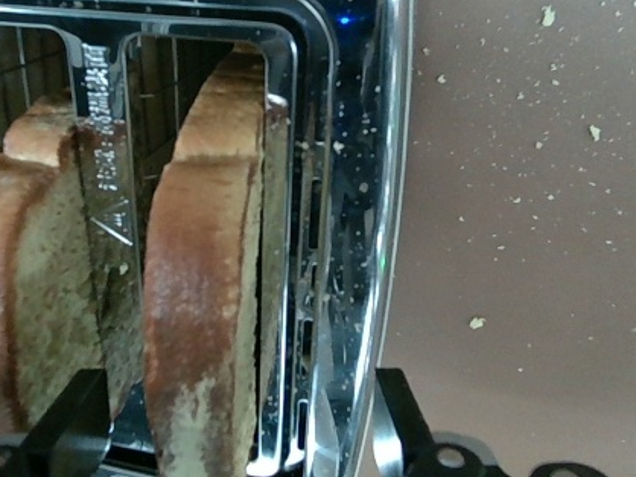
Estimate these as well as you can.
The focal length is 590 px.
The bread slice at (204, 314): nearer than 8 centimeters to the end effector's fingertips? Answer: Yes
